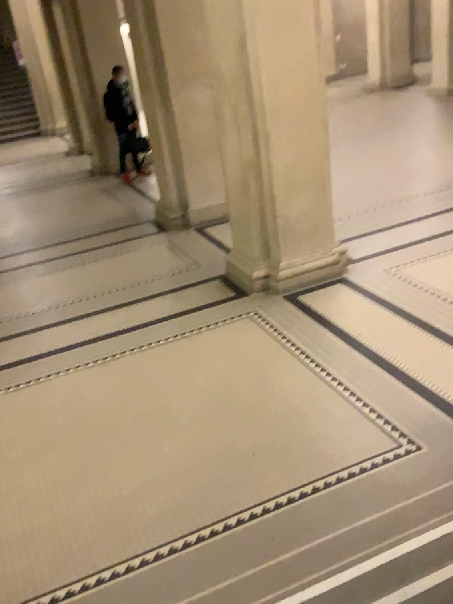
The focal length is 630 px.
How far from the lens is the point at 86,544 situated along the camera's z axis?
3450mm

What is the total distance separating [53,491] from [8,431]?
0.90 m

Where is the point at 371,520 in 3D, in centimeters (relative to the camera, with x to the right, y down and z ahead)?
(78, 117, 334)

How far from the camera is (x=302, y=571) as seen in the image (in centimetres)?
305

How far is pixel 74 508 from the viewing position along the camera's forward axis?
12.2ft

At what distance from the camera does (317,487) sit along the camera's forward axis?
364cm

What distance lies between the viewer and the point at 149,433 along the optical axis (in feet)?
14.3

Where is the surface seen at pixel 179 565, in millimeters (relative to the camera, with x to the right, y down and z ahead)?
(-242, 1368, 3247)

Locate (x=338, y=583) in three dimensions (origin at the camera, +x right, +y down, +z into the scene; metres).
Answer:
(0.49, 1.24, 2.74)

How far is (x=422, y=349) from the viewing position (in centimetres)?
475

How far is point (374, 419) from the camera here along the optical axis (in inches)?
163

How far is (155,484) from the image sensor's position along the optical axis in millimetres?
3849

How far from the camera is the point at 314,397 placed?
4468 mm
